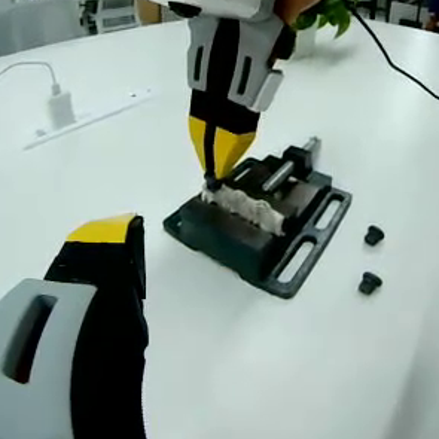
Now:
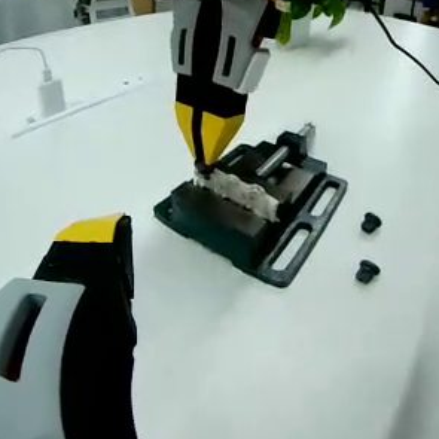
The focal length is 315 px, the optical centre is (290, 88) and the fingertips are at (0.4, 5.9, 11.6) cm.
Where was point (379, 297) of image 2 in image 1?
[381, 307]
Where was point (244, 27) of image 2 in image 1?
[260, 48]
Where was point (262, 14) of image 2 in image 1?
[278, 36]
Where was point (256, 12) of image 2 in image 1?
[272, 34]
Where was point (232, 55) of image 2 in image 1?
[248, 75]
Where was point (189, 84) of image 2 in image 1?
[203, 99]
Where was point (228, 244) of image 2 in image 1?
[236, 257]
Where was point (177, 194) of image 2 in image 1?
[186, 208]
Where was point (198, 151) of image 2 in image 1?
[209, 165]
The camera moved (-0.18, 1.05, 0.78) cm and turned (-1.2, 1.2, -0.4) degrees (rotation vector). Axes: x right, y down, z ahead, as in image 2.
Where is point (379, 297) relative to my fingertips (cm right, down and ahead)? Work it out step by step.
Same point in image 1: (381, 307)
Lens distortion: too large to triangulate
Estimated depth ≈ 19.8 cm
Right of the camera ≈ 6.9 cm
Down from the camera ≈ 16.2 cm
Offset = (right, down, depth) − fingertips = (6.9, 16.2, 19.8) − (0.4, 5.9, 11.6) = (6.5, 10.3, 8.2) cm
Between the fingers? no
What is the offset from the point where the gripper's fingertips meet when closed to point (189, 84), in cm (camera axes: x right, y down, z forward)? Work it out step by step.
Same point in image 1: (203, 99)
Lens distortion: too large to triangulate
Estimated depth ≈ 22.4 cm
Right of the camera ≈ -7.4 cm
Down from the camera ≈ -0.3 cm
Offset = (right, down, depth) − fingertips = (-7.4, -0.3, 22.4) − (0.4, 5.9, 11.6) = (-7.8, -6.2, 10.8) cm
Between the fingers? no
